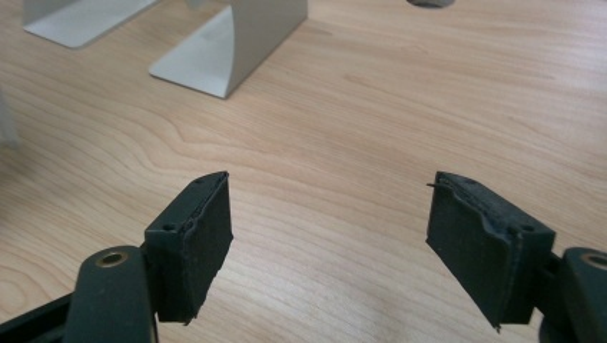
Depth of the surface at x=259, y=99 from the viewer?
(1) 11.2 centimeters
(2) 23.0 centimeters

2

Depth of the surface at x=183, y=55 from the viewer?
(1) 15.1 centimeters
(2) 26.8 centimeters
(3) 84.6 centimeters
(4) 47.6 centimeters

2

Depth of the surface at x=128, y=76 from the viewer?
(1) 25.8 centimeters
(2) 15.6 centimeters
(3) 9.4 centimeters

1

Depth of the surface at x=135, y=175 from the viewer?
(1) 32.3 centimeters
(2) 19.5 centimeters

2

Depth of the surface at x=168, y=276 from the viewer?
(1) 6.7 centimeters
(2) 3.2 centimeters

1

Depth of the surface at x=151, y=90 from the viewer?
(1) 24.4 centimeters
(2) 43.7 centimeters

1

